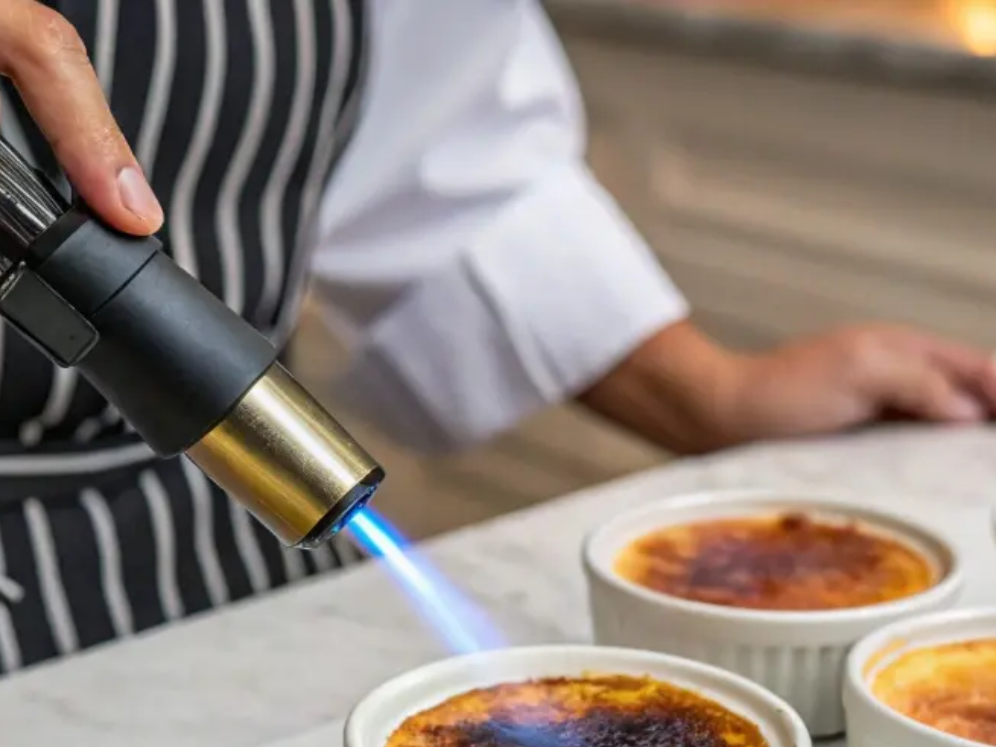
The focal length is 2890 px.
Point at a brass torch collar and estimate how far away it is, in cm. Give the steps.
Location: (288, 463)
Endpoints: (227, 414), (352, 513)
Size in pixels = √((352 - 227)² + (513 - 414)²) = 159 px
Physical size ≈ 3.1 cm
Distance = focal length · physical size / size in pixels = 2890 · 3.1 / 159 = 56.3 cm
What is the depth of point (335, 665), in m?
0.729
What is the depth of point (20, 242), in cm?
55.8
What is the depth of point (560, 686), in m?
0.644
